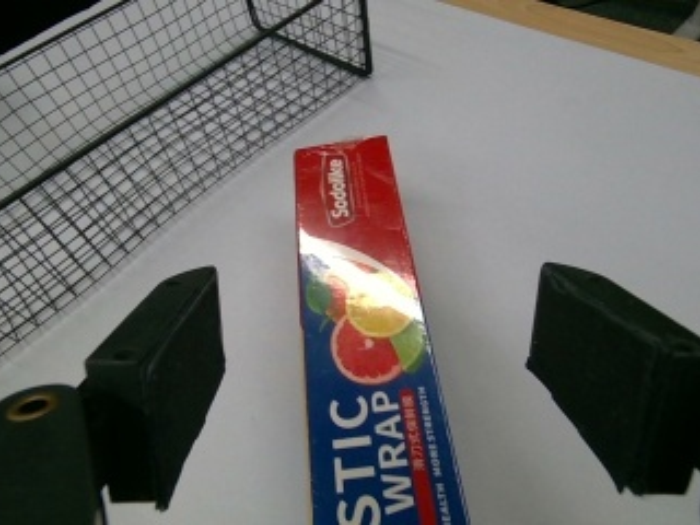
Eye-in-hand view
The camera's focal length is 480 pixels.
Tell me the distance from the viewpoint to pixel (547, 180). 30.1 cm
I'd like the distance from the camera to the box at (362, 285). 20.8 cm
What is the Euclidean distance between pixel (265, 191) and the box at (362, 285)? 14.3 cm
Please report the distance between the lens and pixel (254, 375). 24.8 cm
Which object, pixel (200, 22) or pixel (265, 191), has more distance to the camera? pixel (200, 22)
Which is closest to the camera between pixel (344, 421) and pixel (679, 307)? pixel (344, 421)
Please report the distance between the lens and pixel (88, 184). 34.6 cm
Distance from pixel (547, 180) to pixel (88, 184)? 32.1 cm
